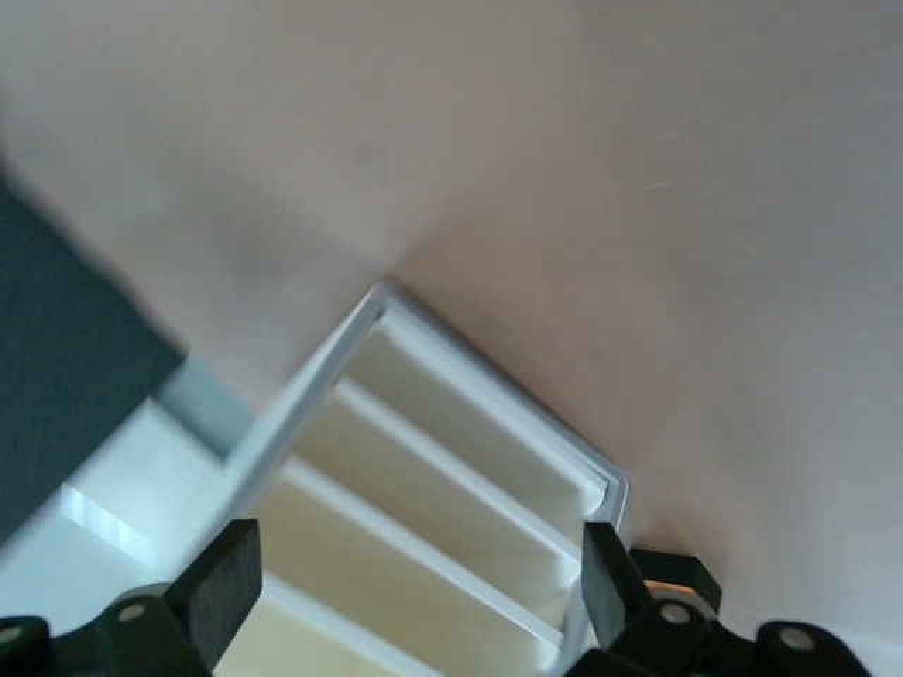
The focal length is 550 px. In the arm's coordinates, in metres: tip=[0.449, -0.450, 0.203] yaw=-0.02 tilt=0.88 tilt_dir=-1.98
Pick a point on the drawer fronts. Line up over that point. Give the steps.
Drawer fronts: pixel (423, 481)
Going straight down, the gripper lands at: (598, 180)
Gap right in the image ~ -0.066 m
Gap up in the image ~ -0.215 m
Image right, in the arm's axes = (cos(yaw), sin(yaw)) = (cos(-0.02), sin(-0.02)) = (1.000, -0.020)
Image up, in the arm's axes = (-sin(yaw), cos(yaw)) = (0.020, 1.000)
Move = gap right * image right + gap up * image up = -0.066 * (1.000, -0.020) + (-0.215) * (0.020, 1.000) = (-0.070, -0.214) m
Target = tip + move = (0.449, -0.450) + (-0.070, -0.214) = (0.379, -0.664) m
Length of the move = sqrt((-0.070)**2 + (-0.214)**2) = 0.225 m
Lined up before the move (within 0.02 m)? 0.225 >= 0.02, so no
